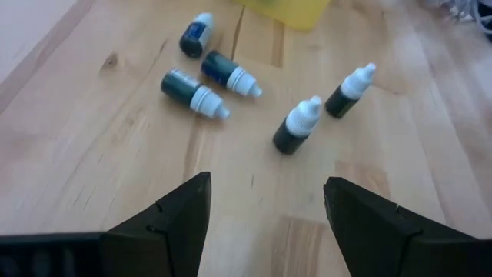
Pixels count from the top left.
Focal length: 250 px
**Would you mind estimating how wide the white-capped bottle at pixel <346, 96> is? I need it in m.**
I'd say 0.017 m.

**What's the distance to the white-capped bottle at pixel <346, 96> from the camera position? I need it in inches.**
Depth: 7.3 in.

